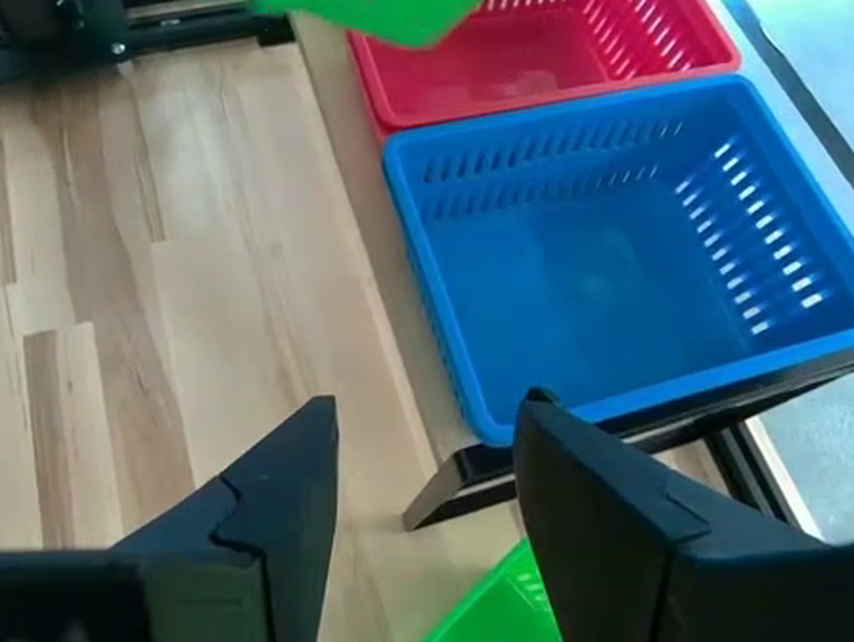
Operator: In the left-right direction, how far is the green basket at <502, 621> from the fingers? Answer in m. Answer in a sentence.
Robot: For the fingers to line up with the green basket at <502, 621>, the hand should shift 0.06 m to the right.
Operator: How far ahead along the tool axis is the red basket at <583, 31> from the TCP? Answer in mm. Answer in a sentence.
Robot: Projected onto the approach axis, the distance from the fingertips to the red basket at <583, 31> comes to 325 mm.
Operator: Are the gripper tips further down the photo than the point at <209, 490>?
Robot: No.
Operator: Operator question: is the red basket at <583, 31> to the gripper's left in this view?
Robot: no
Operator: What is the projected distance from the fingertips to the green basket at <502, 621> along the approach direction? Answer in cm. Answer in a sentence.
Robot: The forward offset of the green basket at <502, 621> from the gripper's fingertips along the gripper's axis is 17 cm.
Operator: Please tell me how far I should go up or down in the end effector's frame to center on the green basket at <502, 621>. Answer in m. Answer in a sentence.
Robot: In gripper coordinates, the vertical correction needed to align with the green basket at <502, 621> is 0.23 m down.
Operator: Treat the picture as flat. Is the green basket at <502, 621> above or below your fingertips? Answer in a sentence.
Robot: In the picture, the green basket at <502, 621> is below the fingertips.
